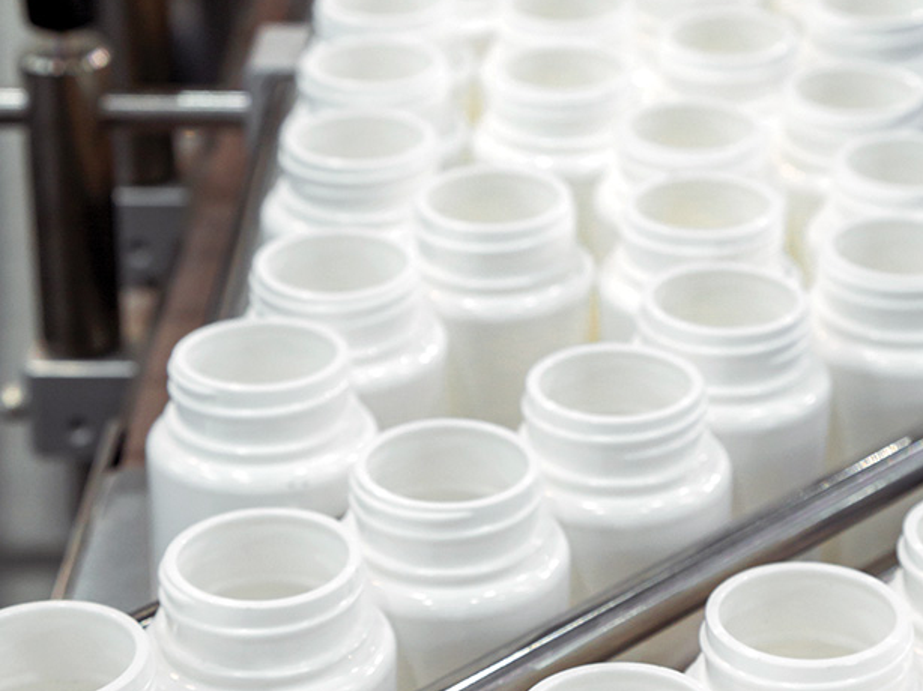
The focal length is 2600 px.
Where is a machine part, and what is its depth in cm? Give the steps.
Position in the image: (72, 194)
Edges: (63, 35), (81, 356)
Apparent size = sqrt((81 - 63)**2 + (356 - 35)**2) = 322 px
Physical size ~ 10.5 cm
Distance = focal length * physical size / apparent size = 2600 * 10.5 / 322 = 84.8 cm
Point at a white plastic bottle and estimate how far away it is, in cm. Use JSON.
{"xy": [268, 642], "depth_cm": 48.4}
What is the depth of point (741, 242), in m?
0.614
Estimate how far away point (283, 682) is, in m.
0.489
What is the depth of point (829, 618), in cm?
50.4
